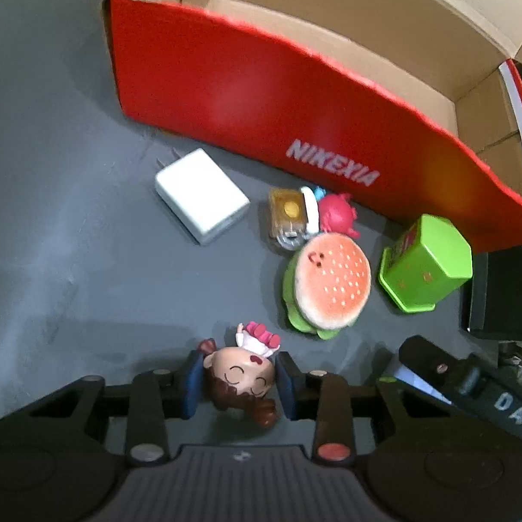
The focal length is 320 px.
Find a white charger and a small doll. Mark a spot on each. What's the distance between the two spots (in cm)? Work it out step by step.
White charger: at (201, 192), depth: about 17.5 cm
Small doll: at (245, 368), depth: about 13.4 cm
Offset across the image: about 9.2 cm
Depth offset = 17.5 - 13.4 = 4.1 cm
Straight-line distance = sqrt(offset across the image^2 + depth offset^2) = sqrt(9.2^2 + 4.1^2) = 10.1 cm
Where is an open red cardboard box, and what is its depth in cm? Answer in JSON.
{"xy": [245, 94], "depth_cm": 13.0}
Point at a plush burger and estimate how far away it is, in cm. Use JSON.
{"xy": [326, 278], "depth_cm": 17.5}
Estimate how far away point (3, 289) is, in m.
0.141
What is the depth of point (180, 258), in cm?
18.5
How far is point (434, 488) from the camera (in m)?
0.043
